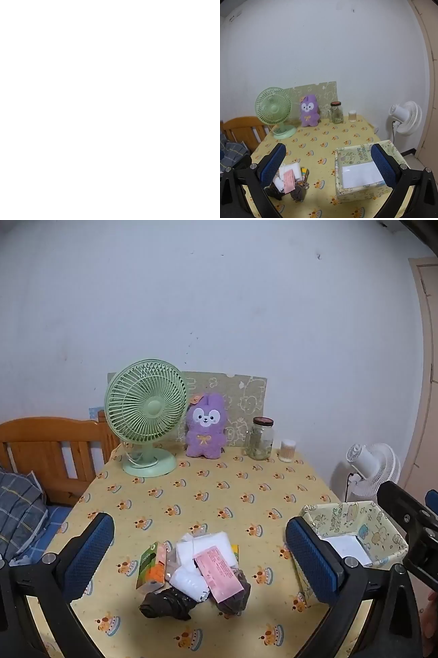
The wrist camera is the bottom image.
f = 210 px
- Work out how far the wooden headboard at column 44, row 449 is from the green desk fan at column 145, row 418. Measure in mm. Roughly is fine. Format: JSON
- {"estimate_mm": 661}
- Give an estimate of the distance between the purple plush rabbit at column 206, row 426 and the open patterned box at column 355, row 540. Measure in mm. Roughly is fine. Format: JSON
- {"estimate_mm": 542}
- Depth of the wooden headboard at column 44, row 449 from the viewer, in mm? Roughly is fine. Format: JSON
- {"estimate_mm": 762}
- Do you think the open patterned box at column 355, row 540 or the small white cup at column 287, row 450 is closer to the camera? Format: JSON
- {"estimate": "open patterned box"}
- In the real world, how long is the purple plush rabbit at column 206, row 426, in mm? Roughly is fine. Format: JSON
- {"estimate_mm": 226}
- Is the purple plush rabbit at column 206, row 426's width bigger than 200mm? Format: JSON
- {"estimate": false}
